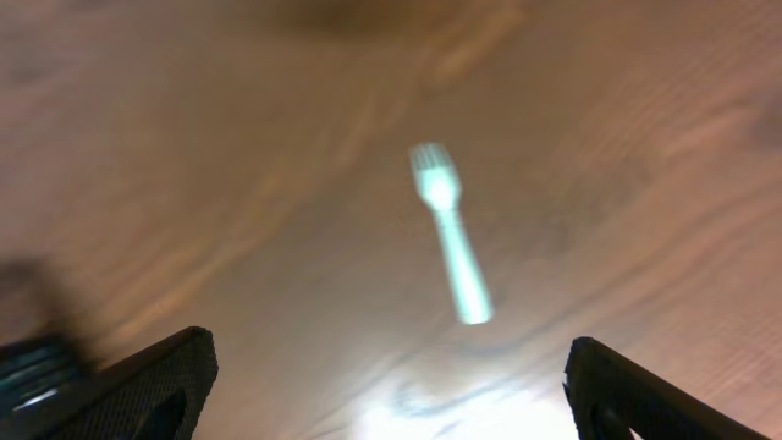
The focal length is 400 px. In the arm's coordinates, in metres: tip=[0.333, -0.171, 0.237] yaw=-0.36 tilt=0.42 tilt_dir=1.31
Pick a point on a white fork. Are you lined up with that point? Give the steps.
White fork: pixel (438, 183)
Spot straight below the gripper: (401, 257)
Error right in the picture ≈ 0.031 m
Error up in the picture ≈ 0.063 m
Picture right, in the arm's axes = (cos(yaw), sin(yaw)) = (cos(-0.36), sin(-0.36)) = (0.936, -0.352)
Picture up, in the arm's axes = (-sin(yaw), cos(yaw)) = (0.352, 0.936)
Move = error right · picture right + error up · picture up = 0.031 · (0.936, -0.352) + 0.063 · (0.352, 0.936) = (0.051, 0.048) m
New position = tip + move = (0.333, -0.171) + (0.051, 0.048) = (0.384, -0.123) m
Length of the move = √(0.051² + 0.048²) = 0.070 m
Lined up (within 0.02 m)? 0.070 ≥ 0.02, so no
